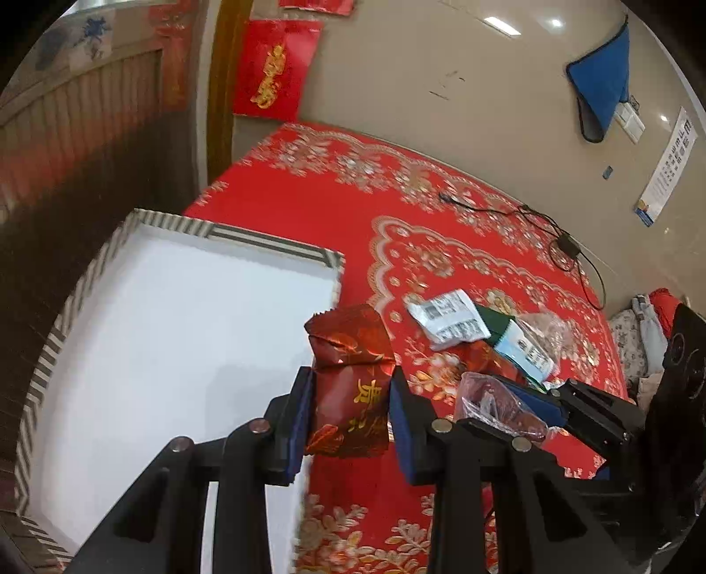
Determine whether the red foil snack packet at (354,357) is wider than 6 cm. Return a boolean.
False
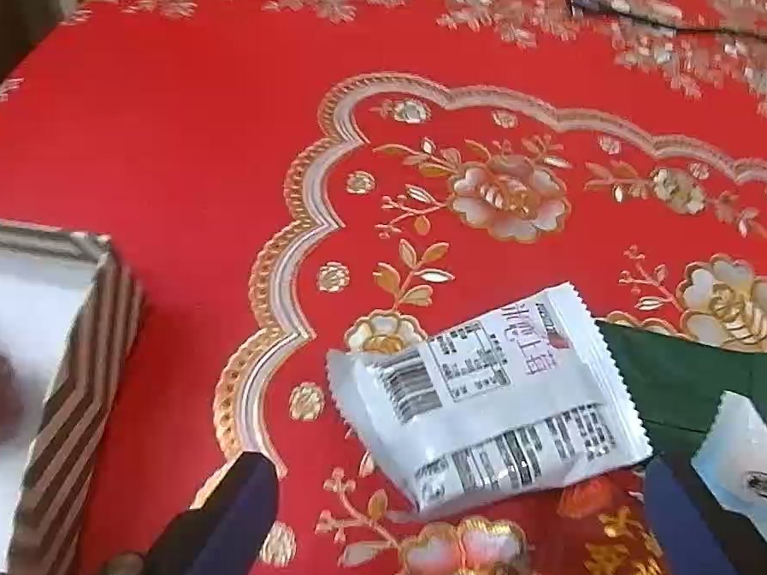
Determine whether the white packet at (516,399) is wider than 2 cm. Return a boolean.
True
